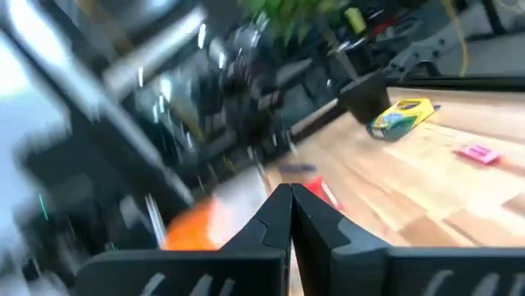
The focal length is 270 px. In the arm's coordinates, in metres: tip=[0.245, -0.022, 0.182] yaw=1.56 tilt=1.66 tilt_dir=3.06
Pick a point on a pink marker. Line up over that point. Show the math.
Pink marker: at (484, 155)
Going straight down, the gripper lands: below the picture
Gap right in the picture ≈ 0.185 m
Gap up in the picture ≈ 0.216 m
Picture right, in the arm's axes = (cos(yaw), sin(yaw)) = (cos(1.56), sin(1.56)) = (0.011, 1.000)
Picture up, in the arm's axes = (-sin(yaw), cos(yaw)) = (-1.000, 0.011)
Move = gap right × picture right + gap up × picture up = 0.185 × (0.011, 1.000) + 0.216 × (-1.000, 0.011) = (-0.214, 0.187) m
Target = tip + move = (0.245, -0.022) + (-0.214, 0.187) = (0.031, 0.165) m
Length of the move = √((-0.214)² + 0.187²) = 0.284 m
Lined up before the move (within 0.02 m)? 0.284 ≥ 0.02, so no
